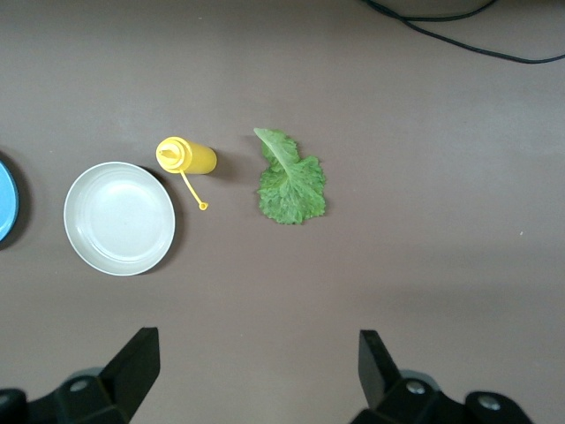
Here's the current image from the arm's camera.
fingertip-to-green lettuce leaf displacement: Right 3 centimetres, up 6 centimetres, forward 40 centimetres.
